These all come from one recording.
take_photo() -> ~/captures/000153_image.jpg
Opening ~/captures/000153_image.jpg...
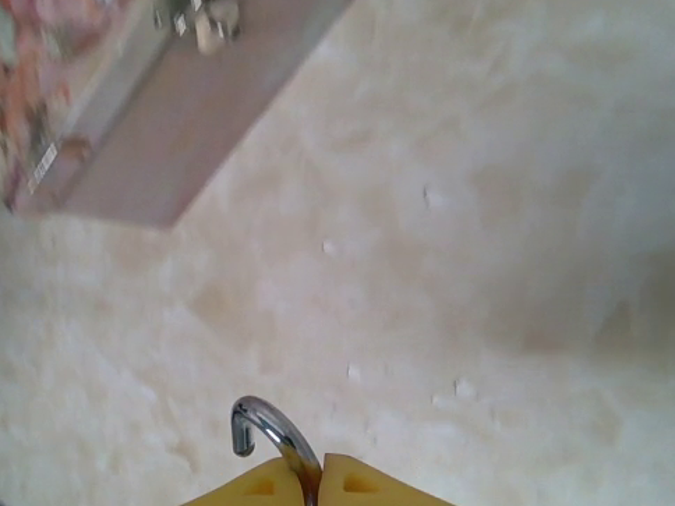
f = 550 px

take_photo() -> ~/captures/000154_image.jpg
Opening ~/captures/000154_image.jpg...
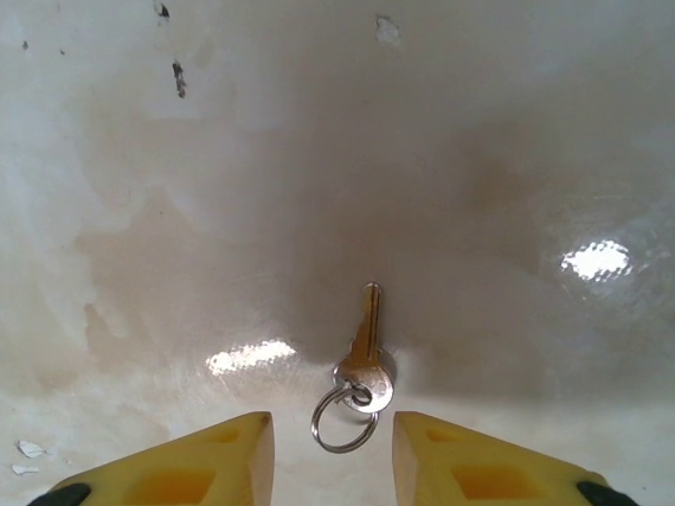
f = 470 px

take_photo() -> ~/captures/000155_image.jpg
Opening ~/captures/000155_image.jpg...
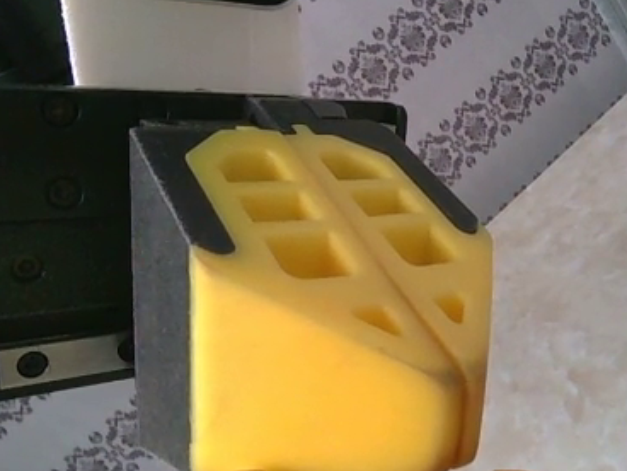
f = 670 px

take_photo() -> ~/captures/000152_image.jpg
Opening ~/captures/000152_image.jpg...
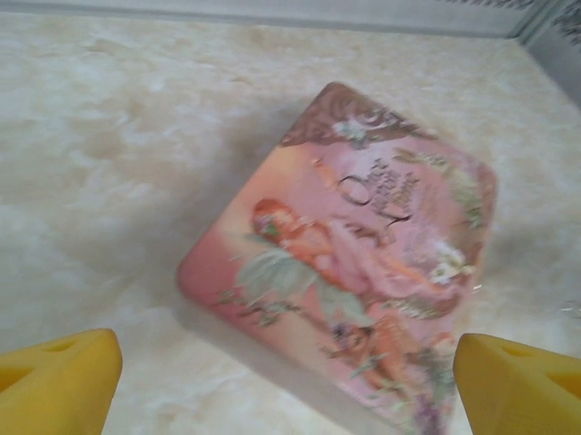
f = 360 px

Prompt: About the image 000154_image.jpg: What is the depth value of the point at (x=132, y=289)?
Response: Approximately 10.8 cm

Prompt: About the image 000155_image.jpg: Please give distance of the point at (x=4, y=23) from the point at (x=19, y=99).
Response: Approximately 7.6 cm

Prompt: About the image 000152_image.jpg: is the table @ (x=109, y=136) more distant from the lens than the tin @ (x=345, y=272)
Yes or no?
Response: Yes

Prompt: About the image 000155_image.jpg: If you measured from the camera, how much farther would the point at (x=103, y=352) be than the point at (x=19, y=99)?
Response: Approximately 2.8 cm

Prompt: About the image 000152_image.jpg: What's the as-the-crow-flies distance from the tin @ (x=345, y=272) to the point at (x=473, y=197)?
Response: Approximately 14.9 cm

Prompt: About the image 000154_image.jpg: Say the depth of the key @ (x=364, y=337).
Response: Approximately 9.8 cm

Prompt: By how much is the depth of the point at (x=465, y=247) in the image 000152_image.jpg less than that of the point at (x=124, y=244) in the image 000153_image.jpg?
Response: 5.2 cm

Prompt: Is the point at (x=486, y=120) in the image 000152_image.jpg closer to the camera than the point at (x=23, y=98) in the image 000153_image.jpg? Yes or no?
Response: No

